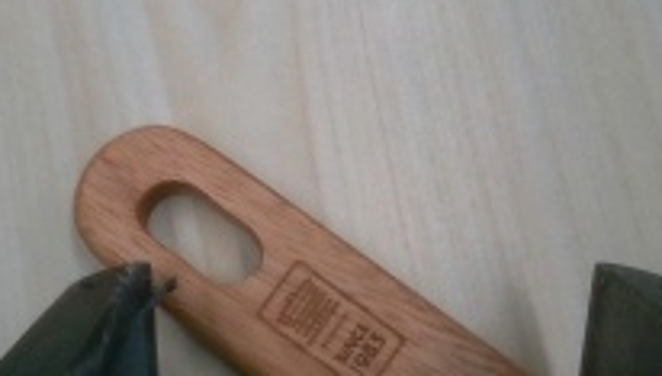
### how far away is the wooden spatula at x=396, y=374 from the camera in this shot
4.0 in

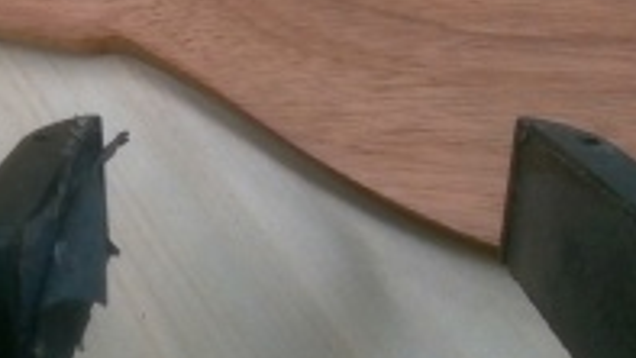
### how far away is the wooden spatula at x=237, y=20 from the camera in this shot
5.4 in

